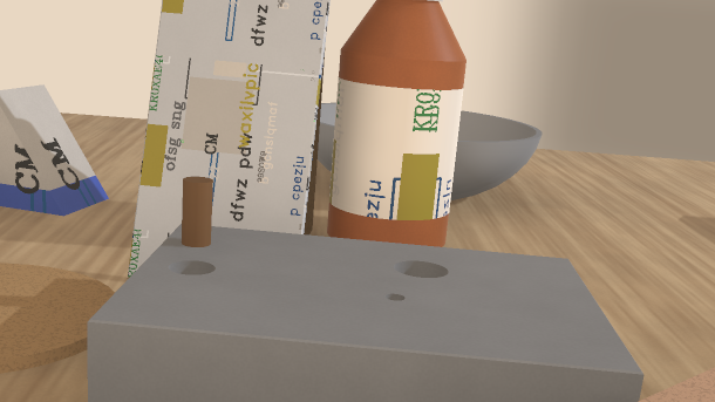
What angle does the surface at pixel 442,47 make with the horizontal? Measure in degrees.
58°
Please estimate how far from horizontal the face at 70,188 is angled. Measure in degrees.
56°
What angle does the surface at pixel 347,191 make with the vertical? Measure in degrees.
0°
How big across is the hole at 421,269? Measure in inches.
0.7 inches
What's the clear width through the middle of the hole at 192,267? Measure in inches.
0.5 inches
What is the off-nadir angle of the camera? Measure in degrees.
77°
